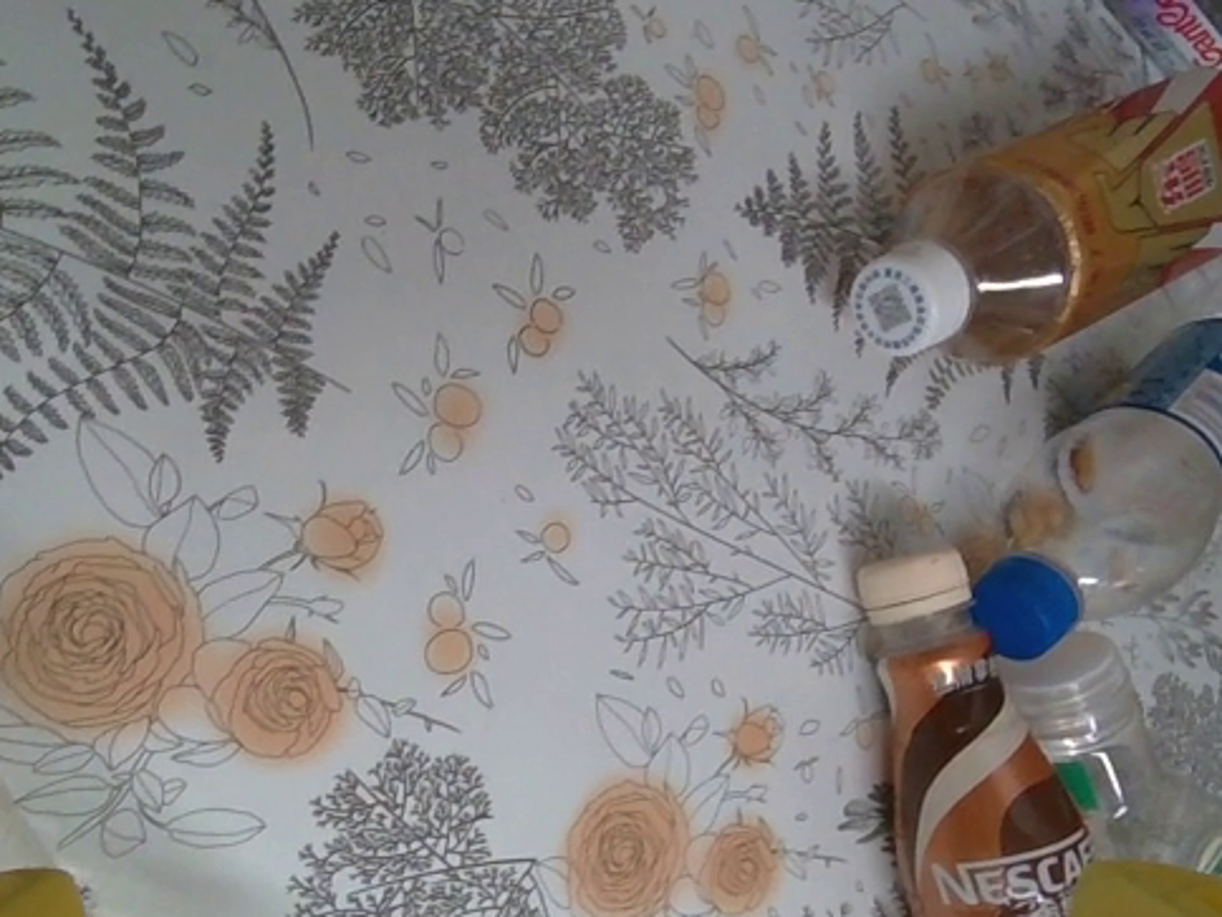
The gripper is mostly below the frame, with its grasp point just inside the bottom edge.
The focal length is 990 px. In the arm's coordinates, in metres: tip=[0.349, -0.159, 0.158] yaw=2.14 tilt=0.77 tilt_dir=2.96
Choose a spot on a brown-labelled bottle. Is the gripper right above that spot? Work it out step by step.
Brown-labelled bottle: at (993, 847)
Where the gripper would land: (210, 758)
Error right in the picture ≈ 0.206 m
Error up in the picture ≈ -0.036 m
Picture right, in the arm's axes = (cos(yaw), sin(yaw)) = (cos(2.14), sin(2.14)) = (-0.539, 0.842)
Picture up, in the arm's axes = (-sin(yaw), cos(yaw)) = (-0.842, -0.539)
Move = error right × picture right + error up × picture up = 0.206 × (-0.539, 0.842) + (-0.036) × (-0.842, -0.539) = (-0.081, 0.193) m
New position = tip + move = (0.349, -0.159) + (-0.081, 0.193) = (0.268, 0.034) m
Distance to move = √((-0.081)² + 0.193²) = 0.209 m
Lined up (within 0.02 m)? 0.209 ≥ 0.02, so no
